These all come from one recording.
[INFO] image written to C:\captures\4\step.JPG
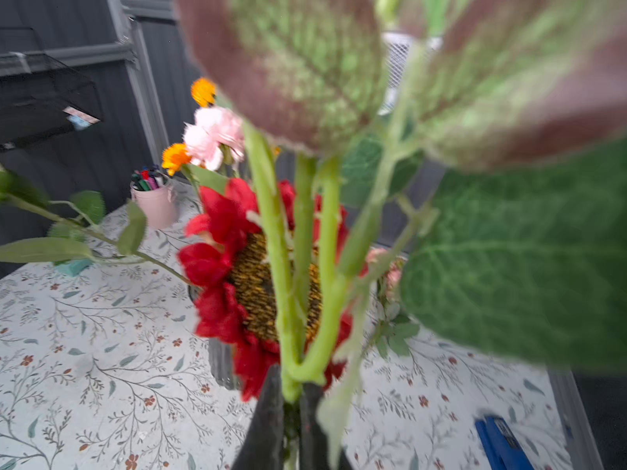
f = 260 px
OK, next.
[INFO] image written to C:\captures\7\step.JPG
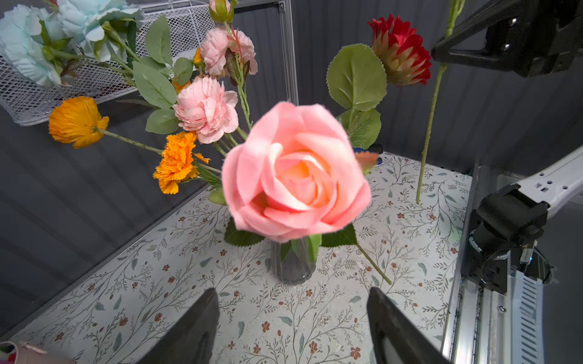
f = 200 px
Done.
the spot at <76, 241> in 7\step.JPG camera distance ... 504mm.
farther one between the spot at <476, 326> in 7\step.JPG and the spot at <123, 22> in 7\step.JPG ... The spot at <476, 326> in 7\step.JPG.
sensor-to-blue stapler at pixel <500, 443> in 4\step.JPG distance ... 413mm.
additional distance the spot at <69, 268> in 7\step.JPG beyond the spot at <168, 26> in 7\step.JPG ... 267mm.
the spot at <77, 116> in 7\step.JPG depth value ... 234mm.
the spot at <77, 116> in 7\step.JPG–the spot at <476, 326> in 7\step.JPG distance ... 675mm.
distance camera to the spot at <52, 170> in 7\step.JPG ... 430mm.
